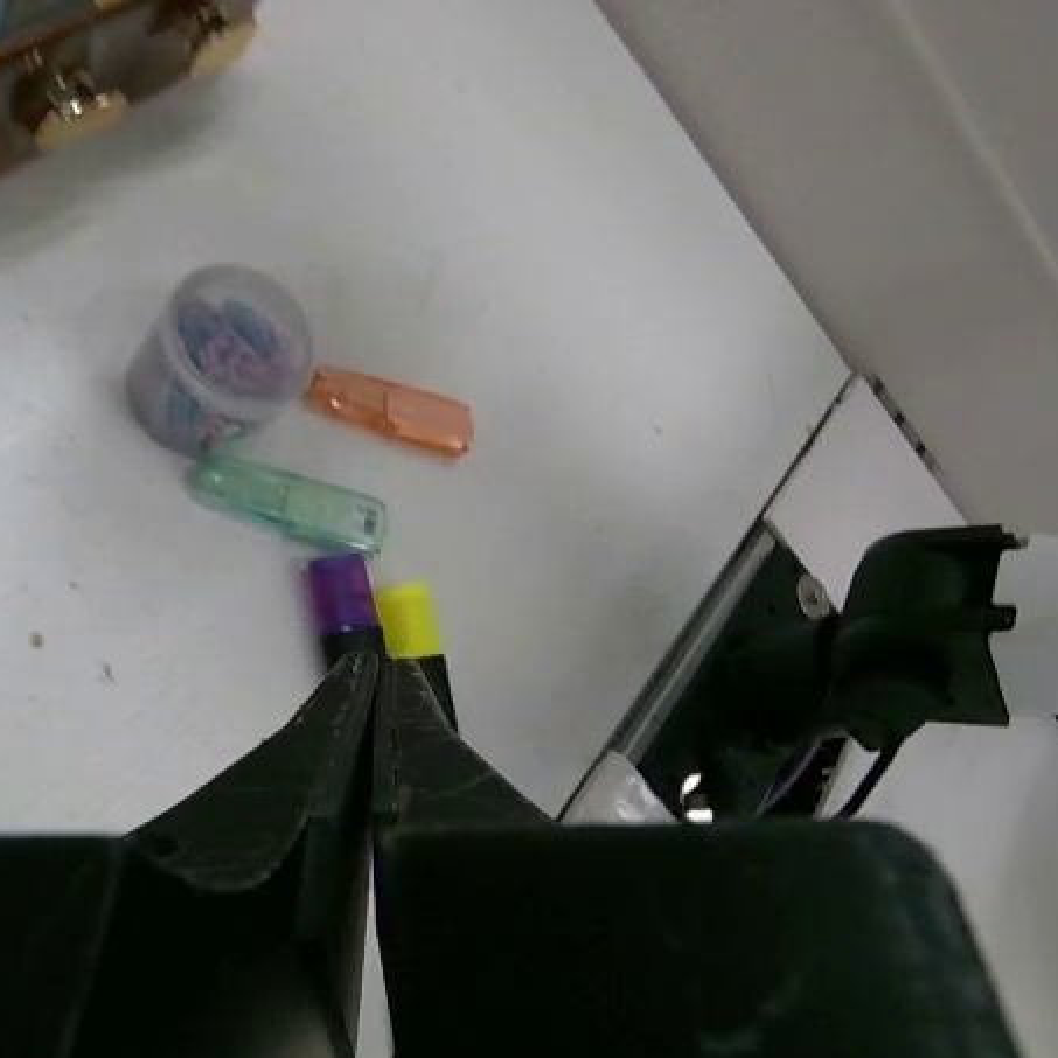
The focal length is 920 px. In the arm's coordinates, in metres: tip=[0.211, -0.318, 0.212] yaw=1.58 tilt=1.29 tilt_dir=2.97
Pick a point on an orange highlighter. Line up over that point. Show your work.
Orange highlighter: at (419, 419)
Going straight down, the gripper lands at: (81, 800)
Offset right in the picture ≈ 0.129 m
Offset up in the picture ≈ 0.178 m
Picture right, in the arm's axes = (cos(yaw), sin(yaw)) = (cos(1.58), sin(1.58)) = (-0.009, 1.000)
Picture up, in the arm's axes = (-sin(yaw), cos(yaw)) = (-1.000, -0.009)
Move = offset right × picture right + offset up × picture up = 0.129 × (-0.009, 1.000) + 0.178 × (-1.000, -0.009) = (-0.179, 0.127) m
Target = tip + move = (0.211, -0.318) + (-0.179, 0.127) = (0.032, -0.191) m
Distance to move = √((-0.179)² + 0.127²) = 0.219 m
Lined up to begin with (within 0.02 m)? 0.219 ≥ 0.02, so no
